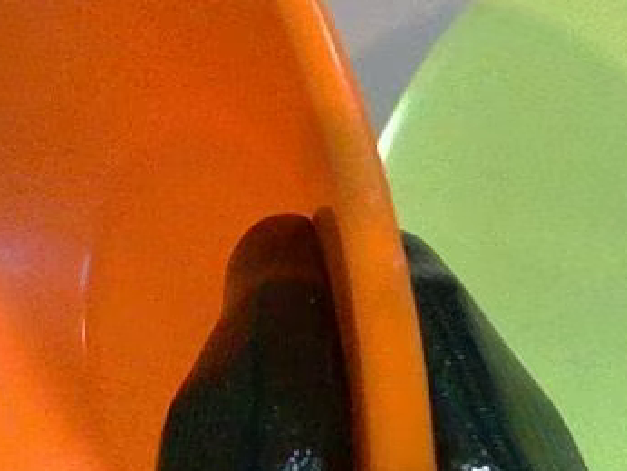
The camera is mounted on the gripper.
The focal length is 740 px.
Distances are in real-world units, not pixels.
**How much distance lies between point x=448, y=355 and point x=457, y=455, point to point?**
0.8 centimetres

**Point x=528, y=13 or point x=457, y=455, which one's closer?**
point x=457, y=455

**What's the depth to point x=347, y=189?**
6.3 centimetres

